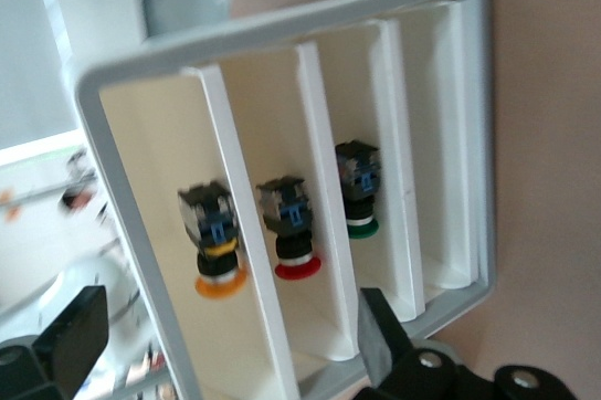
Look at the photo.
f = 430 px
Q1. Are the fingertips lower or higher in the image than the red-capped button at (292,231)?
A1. lower

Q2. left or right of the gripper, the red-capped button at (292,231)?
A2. right

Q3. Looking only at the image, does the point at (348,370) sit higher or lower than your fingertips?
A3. lower

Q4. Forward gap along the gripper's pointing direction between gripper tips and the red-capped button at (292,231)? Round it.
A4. around 18 cm

